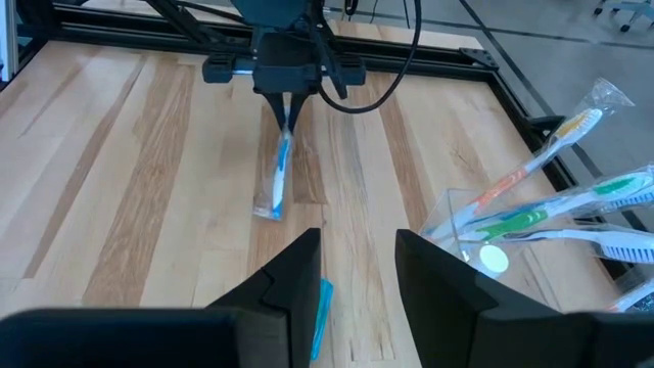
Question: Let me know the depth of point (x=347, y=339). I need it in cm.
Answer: Roughly 28.8cm.

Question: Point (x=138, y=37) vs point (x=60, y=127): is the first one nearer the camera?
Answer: No.

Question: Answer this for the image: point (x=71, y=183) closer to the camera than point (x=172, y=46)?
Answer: Yes.

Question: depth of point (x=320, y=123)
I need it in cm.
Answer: Roughly 46.7cm.

